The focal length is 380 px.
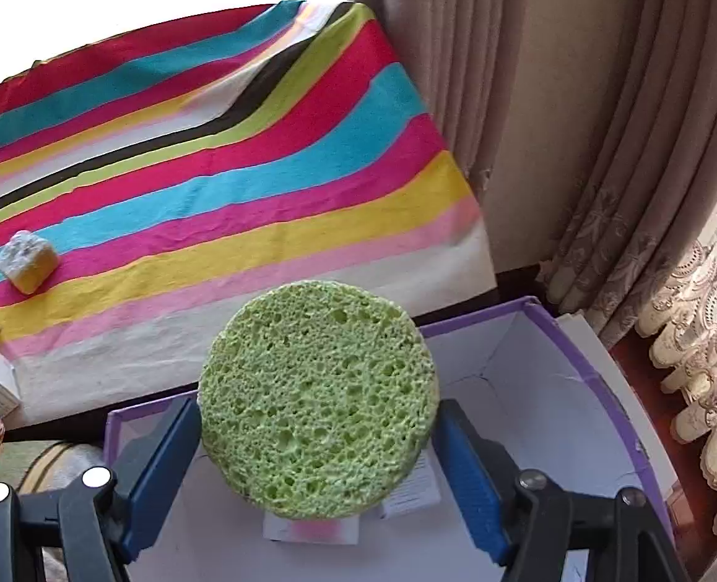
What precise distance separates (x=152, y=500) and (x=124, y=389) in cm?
16.5

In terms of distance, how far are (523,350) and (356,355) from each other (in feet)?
0.683

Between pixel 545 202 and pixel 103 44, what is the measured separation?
0.993 m

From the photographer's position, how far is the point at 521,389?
291 mm

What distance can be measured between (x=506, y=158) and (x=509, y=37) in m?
0.262

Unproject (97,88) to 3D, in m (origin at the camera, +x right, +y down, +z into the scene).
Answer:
(-0.428, -0.351, 0.463)

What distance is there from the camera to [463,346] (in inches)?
10.82

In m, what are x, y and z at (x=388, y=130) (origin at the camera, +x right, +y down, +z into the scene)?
(0.031, -0.151, 0.335)

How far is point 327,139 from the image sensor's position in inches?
14.68

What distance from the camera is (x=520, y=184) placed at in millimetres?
761

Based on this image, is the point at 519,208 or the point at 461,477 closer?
the point at 461,477

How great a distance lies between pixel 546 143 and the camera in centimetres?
69.0

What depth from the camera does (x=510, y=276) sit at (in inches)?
40.79

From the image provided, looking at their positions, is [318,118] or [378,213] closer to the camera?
[378,213]

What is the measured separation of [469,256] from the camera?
284mm

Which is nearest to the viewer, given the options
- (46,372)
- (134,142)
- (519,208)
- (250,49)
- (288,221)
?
(46,372)

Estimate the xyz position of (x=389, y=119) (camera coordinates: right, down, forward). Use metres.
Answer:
(0.032, -0.161, 0.332)

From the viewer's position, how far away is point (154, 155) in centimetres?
39.3

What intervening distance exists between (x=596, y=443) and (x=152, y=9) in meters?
0.852

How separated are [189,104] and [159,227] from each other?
0.303m

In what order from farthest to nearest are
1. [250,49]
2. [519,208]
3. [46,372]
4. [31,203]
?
[519,208], [250,49], [31,203], [46,372]

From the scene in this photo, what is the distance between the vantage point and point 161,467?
0.077 meters

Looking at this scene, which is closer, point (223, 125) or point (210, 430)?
point (210, 430)
